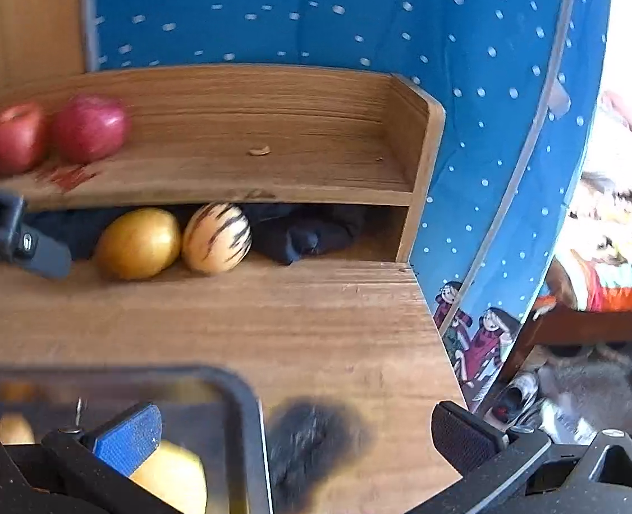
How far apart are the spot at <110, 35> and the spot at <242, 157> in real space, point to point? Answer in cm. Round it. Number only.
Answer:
18
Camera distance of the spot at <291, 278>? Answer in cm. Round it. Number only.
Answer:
33
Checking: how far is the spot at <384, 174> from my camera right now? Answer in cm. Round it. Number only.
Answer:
34
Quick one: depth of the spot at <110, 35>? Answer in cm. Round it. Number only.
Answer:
32
